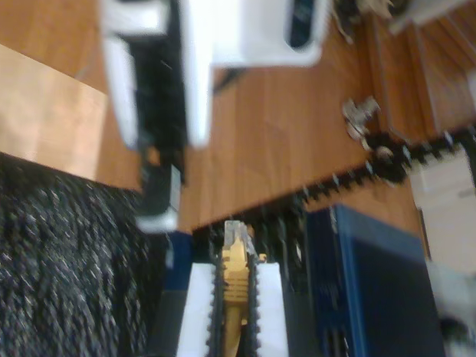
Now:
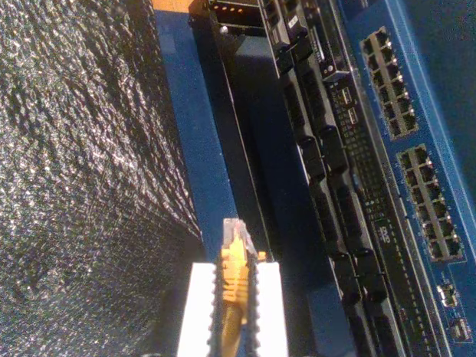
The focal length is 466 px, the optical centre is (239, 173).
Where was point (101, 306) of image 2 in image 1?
out of view
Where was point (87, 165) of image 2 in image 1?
out of view
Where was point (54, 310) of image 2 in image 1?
out of view
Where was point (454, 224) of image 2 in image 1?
out of view
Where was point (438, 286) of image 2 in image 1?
out of view
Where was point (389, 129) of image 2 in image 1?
out of view
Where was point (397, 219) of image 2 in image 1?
out of view
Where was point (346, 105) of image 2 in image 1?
out of view
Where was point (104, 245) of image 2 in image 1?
out of view
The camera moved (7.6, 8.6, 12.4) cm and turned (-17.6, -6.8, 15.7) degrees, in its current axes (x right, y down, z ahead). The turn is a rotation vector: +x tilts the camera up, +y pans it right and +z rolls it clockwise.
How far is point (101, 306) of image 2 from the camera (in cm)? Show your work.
Same point in image 1: out of view, so can't triangulate
Depth by eye: about 41.0 cm
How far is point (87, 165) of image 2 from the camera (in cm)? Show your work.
Same point in image 1: out of view, so can't triangulate
Depth by eye: about 43.3 cm
